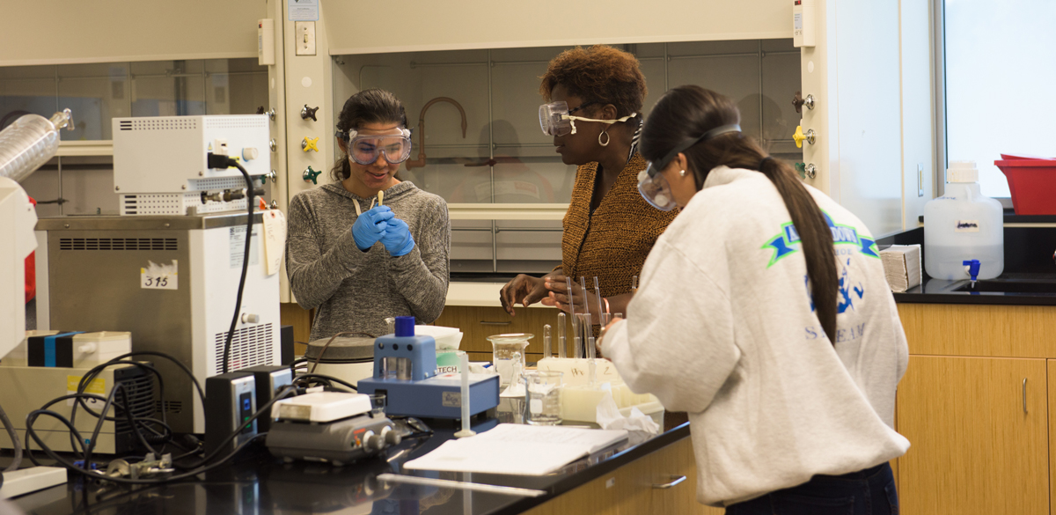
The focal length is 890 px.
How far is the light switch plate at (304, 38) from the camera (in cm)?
359.6
